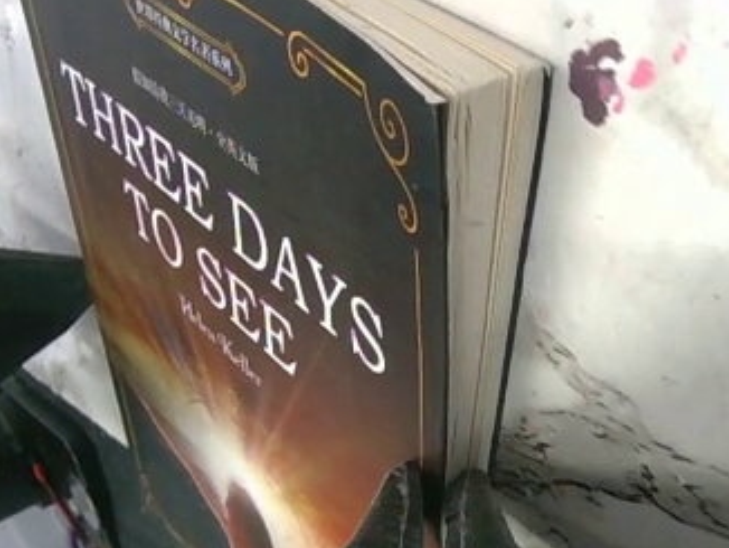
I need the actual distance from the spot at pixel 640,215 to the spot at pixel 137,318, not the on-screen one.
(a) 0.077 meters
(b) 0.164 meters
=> (b) 0.164 meters
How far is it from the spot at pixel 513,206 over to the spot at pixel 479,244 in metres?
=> 0.007 meters
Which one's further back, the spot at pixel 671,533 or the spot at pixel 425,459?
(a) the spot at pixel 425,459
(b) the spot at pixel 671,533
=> (a) the spot at pixel 425,459
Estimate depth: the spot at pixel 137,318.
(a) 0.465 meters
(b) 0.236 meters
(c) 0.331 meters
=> (b) 0.236 meters
